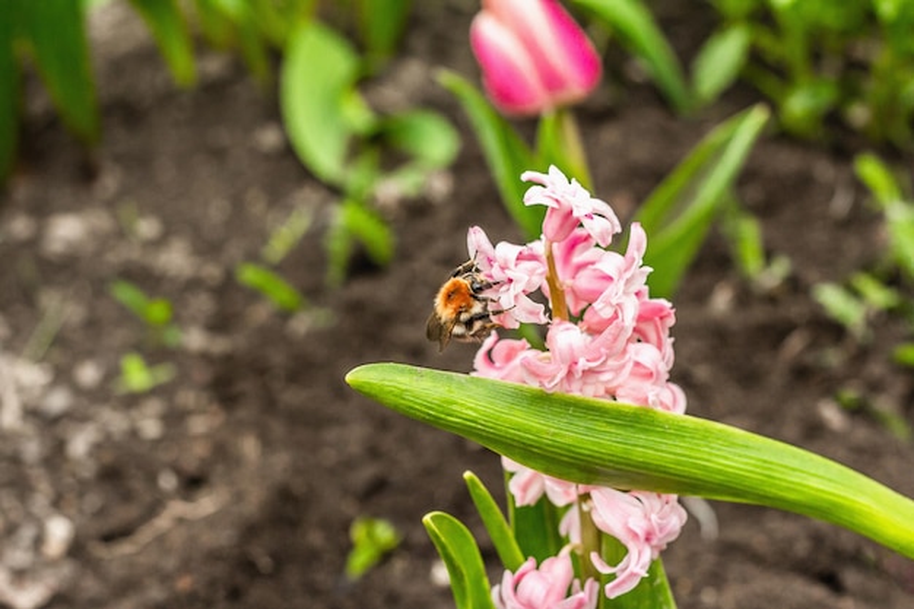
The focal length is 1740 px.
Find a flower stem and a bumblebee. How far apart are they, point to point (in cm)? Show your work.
Flower stem: pixel (587, 542), depth ≈ 34.0 cm
Bumblebee: pixel (462, 308), depth ≈ 33.7 cm
Gap in the image plane ≈ 5.2 cm
Depth gap = 34.0 - 33.7 = 0.3 cm
Straight-line distance = √(gap in the image plane² + depth gap²) = √(5.2² + 0.3²) = 5.2 cm
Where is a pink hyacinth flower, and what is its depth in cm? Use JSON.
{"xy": [621, 284], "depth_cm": 31.3}
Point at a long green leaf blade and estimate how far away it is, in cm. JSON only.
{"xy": [498, 152], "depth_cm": 49.7}
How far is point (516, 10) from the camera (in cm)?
49.8
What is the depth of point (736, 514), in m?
0.489
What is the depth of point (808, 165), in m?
0.610
